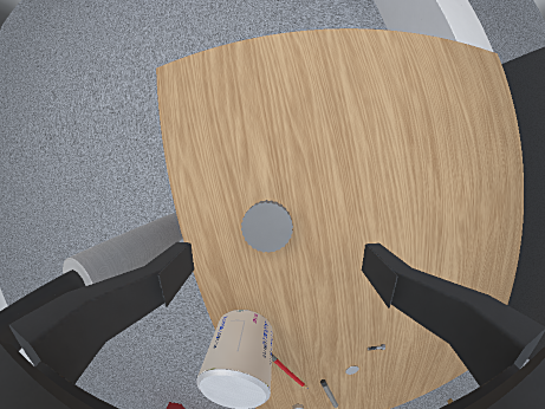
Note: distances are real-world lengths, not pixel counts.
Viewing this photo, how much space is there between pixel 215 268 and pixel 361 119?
0.244 meters

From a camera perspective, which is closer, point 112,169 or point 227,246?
point 227,246

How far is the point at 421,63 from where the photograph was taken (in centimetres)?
20.8

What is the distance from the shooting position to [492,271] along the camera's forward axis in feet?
0.809

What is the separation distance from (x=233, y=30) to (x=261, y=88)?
99.7cm

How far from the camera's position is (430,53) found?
8.03 inches

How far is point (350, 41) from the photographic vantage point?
8.27 inches

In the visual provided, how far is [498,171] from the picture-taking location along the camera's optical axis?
0.223m

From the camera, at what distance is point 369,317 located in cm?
26.0

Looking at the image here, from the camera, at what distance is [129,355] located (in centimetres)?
117.9

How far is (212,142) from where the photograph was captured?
0.234 m

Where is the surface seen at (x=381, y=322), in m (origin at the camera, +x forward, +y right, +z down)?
(0.261, 0.155, 0.170)

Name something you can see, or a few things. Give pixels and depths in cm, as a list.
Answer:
- pencil [287, 371]: 26.9 cm
- can [239, 361]: 17.0 cm
- cap [267, 226]: 22.5 cm
- coin [351, 370]: 27.4 cm

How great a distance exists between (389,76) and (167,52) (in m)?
1.160

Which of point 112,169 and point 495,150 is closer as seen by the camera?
point 495,150

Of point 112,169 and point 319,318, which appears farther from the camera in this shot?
point 112,169

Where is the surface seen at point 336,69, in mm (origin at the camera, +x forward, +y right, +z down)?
(217, 73, -157)

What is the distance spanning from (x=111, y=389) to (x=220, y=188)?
2.805 meters
